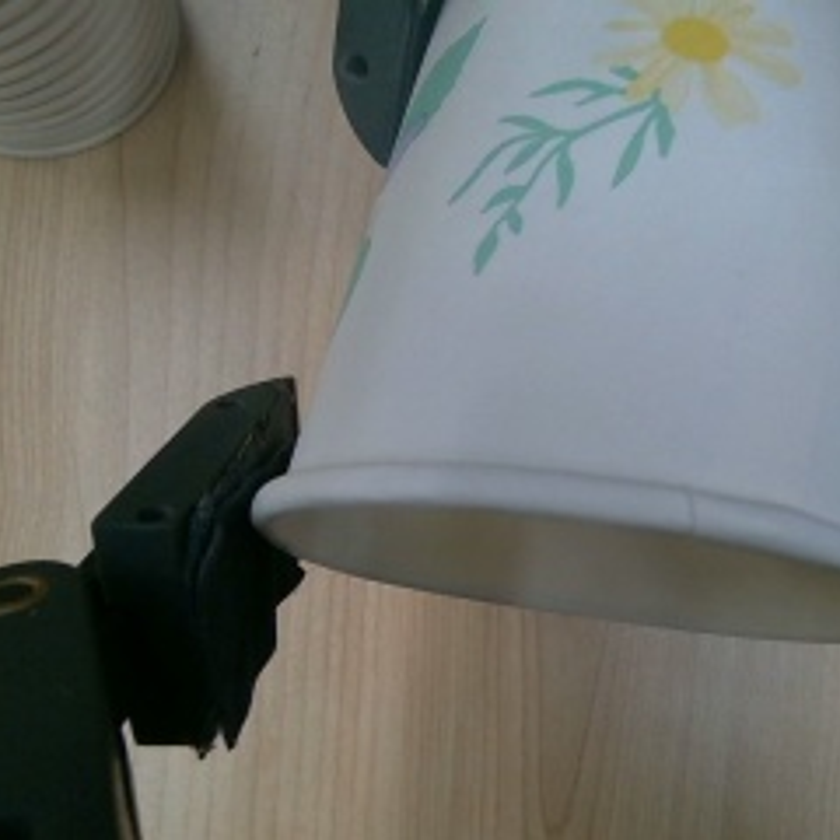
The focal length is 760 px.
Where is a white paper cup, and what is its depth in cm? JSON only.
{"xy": [610, 442], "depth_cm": 5.5}
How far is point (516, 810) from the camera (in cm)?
19.8
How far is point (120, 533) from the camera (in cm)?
6.7
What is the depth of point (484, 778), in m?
0.197
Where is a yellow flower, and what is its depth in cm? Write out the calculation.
Pixel: (743, 43)
Opposite edges: (610, 63), (792, 63)
Size in the image = 792 − 610 = 182 px
Physical size ≈ 1.6 cm
Depth = focal length × physical size / size in the image = 760 × 1.6 / 182 = 6.7 cm
